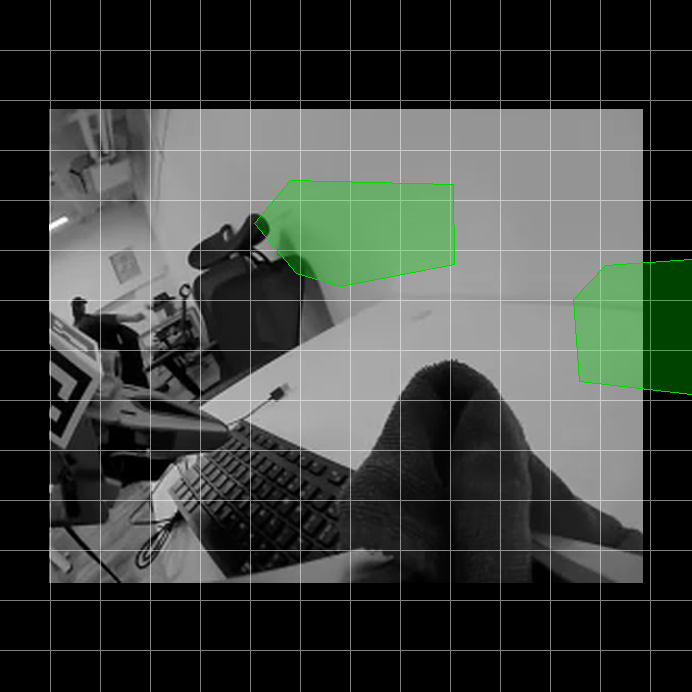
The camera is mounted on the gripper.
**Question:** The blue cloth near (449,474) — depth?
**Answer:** 7.3 centimeters.

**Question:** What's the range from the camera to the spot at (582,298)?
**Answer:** 39.0 centimeters.

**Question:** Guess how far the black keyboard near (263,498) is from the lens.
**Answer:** 29.3 centimeters.

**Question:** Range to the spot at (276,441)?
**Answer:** 37.5 centimeters.

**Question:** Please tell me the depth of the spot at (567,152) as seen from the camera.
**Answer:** 33.2 centimeters.

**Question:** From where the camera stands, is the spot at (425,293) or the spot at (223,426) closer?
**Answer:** The spot at (223,426).

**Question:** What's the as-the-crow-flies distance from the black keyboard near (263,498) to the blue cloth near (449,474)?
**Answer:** 26.4 centimeters.

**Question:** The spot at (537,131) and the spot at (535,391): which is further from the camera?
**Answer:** The spot at (537,131).

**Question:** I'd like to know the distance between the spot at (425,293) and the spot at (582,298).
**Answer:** 36.1 centimeters.

